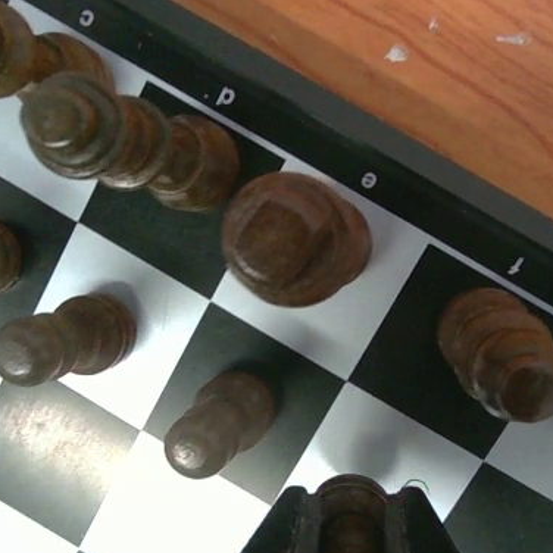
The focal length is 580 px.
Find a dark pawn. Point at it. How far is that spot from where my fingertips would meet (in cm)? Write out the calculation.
Where the fingertips would meet: at (355, 519), depth: about 9.5 cm
Dark pawn: at (88, 334), depth: about 10.5 cm
Ahead = object depth - fingertip depth = 10.5 - 9.5 = 1.0 cm
Right of the fingertips: about -4.8 cm
Down from the fingertips: about -3.0 cm
Total distance = sqrt(ahead^2 + right^2 + down^2) = sqrt(1.0^2 + (-4.8)^2 + (-3.0)^2) = 5.7 cm
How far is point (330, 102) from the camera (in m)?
0.109
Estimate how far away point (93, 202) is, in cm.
11.5
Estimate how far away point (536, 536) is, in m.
0.115
